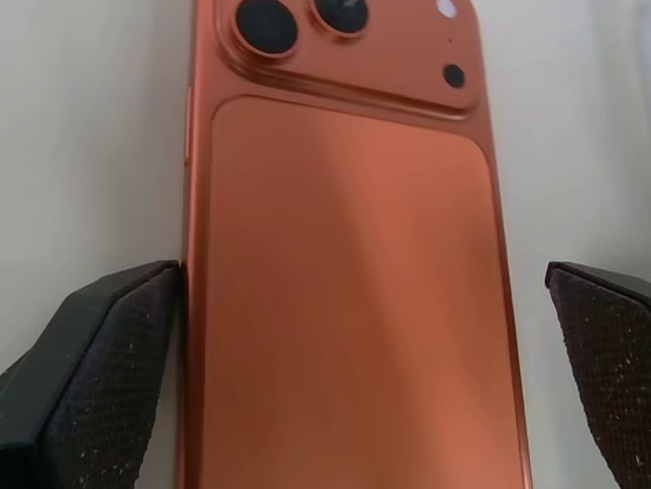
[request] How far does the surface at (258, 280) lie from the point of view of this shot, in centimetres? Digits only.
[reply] 9.7
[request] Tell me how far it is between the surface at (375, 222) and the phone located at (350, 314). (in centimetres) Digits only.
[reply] 1.9
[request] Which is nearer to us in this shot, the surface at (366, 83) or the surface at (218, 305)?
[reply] surface at (218, 305)
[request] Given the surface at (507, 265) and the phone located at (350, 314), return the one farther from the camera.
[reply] surface at (507, 265)
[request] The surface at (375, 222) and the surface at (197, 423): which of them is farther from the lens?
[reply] surface at (375, 222)
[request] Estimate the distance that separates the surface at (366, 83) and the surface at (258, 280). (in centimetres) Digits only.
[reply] 4.8
